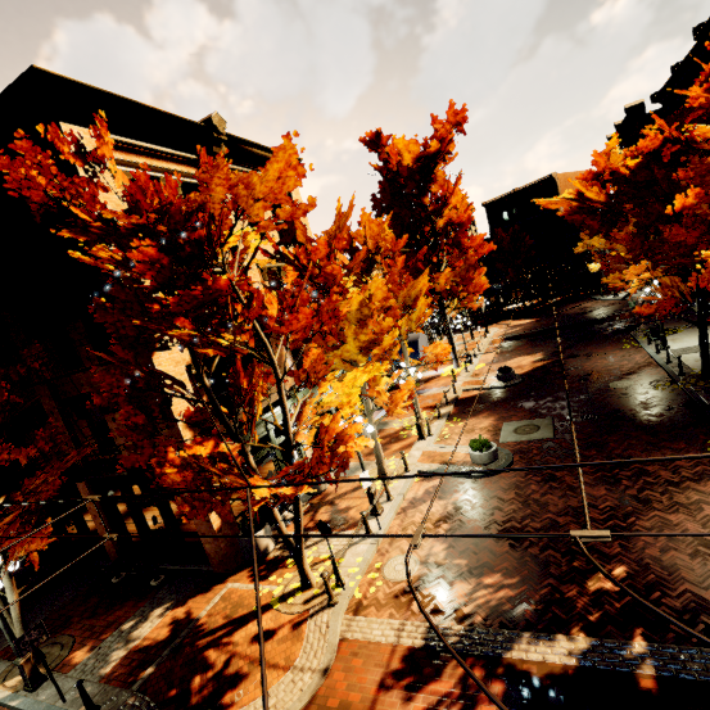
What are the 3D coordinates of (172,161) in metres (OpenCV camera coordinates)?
(-5.93, -6.32, 14.13)

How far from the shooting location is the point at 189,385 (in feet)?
41.0

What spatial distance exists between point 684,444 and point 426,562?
900cm

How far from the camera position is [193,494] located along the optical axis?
918 cm

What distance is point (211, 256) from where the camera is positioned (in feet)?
26.6

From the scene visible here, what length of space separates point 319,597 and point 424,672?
138 inches

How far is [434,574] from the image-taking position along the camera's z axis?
9.98 metres

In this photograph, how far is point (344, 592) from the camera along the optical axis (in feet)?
33.1

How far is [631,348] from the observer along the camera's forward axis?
75.9ft

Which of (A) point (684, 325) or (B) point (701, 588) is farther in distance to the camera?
(A) point (684, 325)

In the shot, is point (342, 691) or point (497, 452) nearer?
point (342, 691)

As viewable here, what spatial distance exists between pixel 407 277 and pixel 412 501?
11527 millimetres

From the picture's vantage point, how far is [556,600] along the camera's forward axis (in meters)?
8.15

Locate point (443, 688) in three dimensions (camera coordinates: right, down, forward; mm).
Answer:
(1615, 6050, 7059)

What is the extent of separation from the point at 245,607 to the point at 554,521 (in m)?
8.53

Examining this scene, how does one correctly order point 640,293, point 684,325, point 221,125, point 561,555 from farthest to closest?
point 640,293 → point 684,325 → point 221,125 → point 561,555

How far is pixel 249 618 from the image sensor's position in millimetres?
10264

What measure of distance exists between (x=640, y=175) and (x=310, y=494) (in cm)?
1695

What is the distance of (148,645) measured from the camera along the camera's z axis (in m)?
10.4

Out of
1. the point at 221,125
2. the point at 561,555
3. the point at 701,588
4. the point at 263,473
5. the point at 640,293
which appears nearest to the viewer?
the point at 701,588

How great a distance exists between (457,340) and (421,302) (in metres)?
23.4

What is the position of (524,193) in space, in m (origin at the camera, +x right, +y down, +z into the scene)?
(21.47, -20.26, 51.91)

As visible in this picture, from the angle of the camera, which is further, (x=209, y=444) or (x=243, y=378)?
(x=243, y=378)
